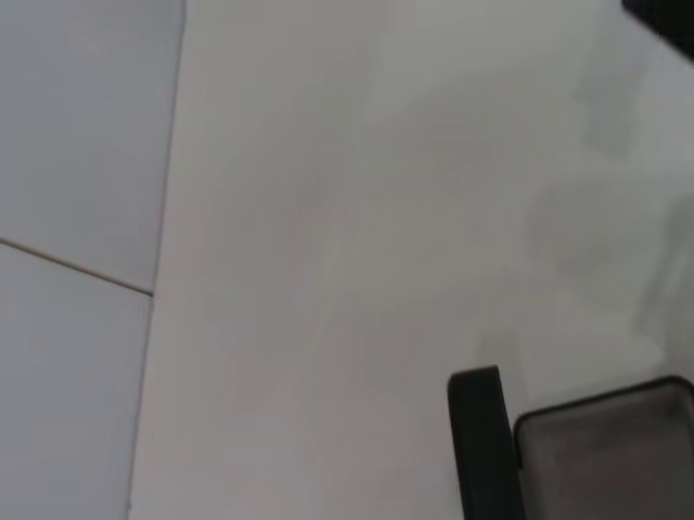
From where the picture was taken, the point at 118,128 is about 48 cm away.
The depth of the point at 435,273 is 32 cm.
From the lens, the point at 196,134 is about 51 cm away.
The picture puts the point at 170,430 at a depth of 41 cm.
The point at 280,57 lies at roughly 47 cm from the camera.
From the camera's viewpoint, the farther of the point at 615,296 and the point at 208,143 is the point at 208,143.
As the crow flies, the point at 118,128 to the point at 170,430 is 22 cm.
